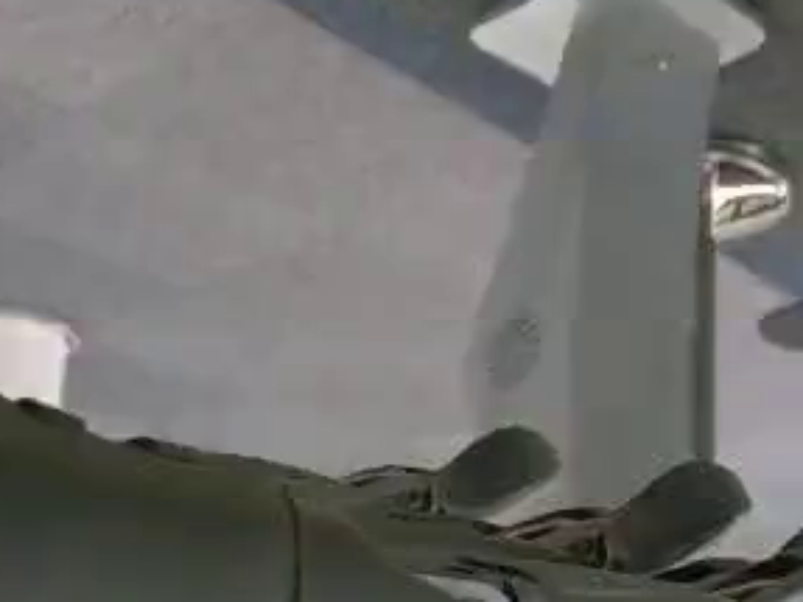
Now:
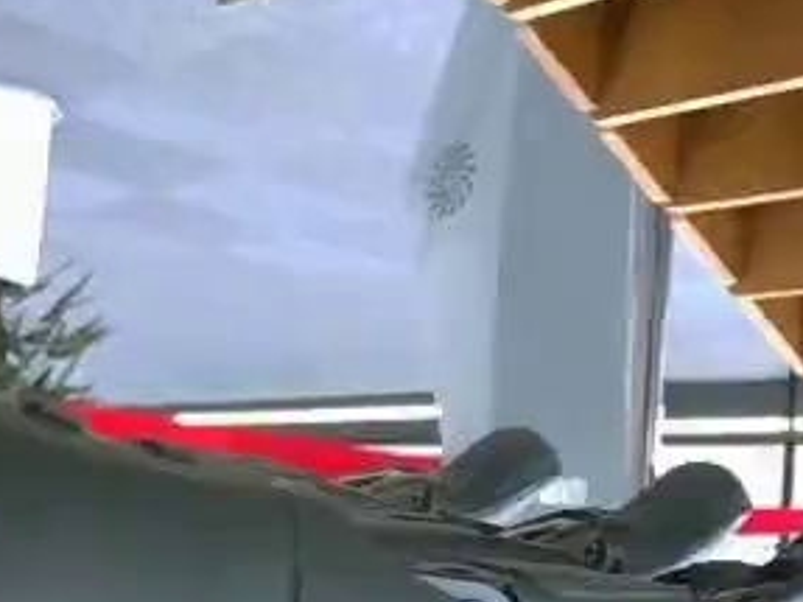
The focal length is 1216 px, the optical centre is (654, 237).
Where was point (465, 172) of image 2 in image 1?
[526, 345]
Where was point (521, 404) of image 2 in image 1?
hidden
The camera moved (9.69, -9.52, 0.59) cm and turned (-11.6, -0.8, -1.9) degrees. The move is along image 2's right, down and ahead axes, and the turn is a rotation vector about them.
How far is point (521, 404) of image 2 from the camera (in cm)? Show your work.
Match in image 1: hidden, so can't triangulate
Depth by eye: about 135.1 cm
